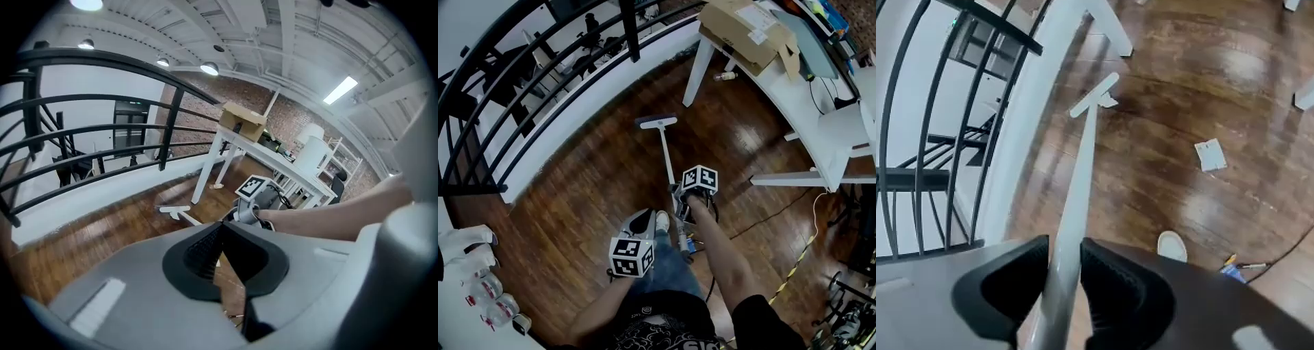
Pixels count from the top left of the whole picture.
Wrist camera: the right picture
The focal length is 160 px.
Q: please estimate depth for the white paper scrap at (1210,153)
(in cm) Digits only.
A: 50.3
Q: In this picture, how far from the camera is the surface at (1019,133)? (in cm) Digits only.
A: 83.4
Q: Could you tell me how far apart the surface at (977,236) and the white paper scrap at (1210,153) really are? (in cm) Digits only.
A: 157.3
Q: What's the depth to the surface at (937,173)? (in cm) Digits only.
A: 129.0
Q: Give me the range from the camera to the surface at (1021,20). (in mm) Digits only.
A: 2758
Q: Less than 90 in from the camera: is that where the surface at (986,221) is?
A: yes
